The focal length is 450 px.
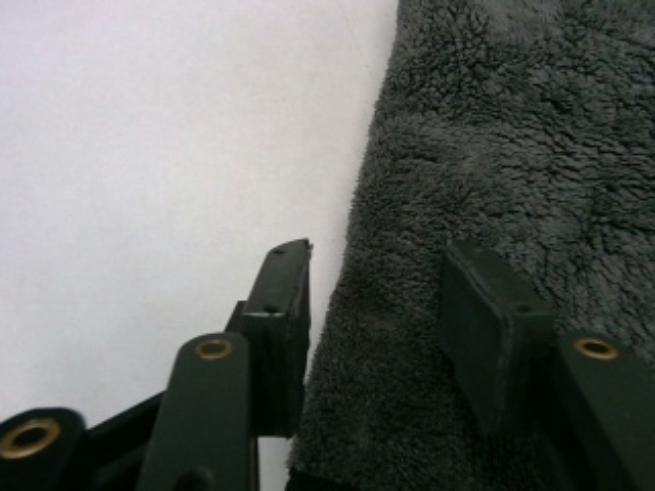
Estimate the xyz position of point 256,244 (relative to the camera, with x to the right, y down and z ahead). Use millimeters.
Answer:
(-22, 0, 137)

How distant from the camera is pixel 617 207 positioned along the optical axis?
0.108 meters

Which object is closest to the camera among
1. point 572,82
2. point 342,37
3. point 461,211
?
point 461,211

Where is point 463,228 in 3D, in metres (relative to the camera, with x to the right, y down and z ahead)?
(0.030, -0.004, 0.096)

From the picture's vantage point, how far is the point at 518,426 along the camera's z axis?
0.227 ft

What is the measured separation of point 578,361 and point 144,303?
0.114 meters

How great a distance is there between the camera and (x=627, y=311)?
93 mm

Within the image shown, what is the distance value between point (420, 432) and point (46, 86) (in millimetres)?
191

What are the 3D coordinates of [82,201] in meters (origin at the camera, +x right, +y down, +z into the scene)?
(-0.083, -0.015, 0.152)

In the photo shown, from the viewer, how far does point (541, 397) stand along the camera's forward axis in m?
0.066

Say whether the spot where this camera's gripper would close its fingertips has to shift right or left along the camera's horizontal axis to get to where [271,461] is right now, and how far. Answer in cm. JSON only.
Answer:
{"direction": "left", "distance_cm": 2.5}

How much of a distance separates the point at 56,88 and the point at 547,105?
18.1cm

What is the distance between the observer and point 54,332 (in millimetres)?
132

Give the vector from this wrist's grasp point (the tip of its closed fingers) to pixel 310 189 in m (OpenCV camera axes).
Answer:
(-0.017, -0.025, 0.032)

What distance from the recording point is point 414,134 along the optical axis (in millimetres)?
110

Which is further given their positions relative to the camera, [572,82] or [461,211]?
[572,82]

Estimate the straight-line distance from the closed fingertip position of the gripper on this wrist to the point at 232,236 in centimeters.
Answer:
5.0

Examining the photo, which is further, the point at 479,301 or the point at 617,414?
the point at 479,301

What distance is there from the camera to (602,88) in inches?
4.84

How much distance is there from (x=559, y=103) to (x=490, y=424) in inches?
3.75

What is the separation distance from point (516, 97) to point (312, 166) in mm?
65

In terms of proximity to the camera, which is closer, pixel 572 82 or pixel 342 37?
pixel 572 82

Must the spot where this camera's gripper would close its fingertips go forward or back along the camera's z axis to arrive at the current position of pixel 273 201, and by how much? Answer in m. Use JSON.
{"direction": "forward", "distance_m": 0.031}

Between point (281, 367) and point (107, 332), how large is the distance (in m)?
0.082

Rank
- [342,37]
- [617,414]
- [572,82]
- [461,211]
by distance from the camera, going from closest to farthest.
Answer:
[617,414] < [461,211] < [572,82] < [342,37]

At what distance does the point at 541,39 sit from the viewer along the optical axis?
0.132 meters

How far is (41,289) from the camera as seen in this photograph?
0.139 meters
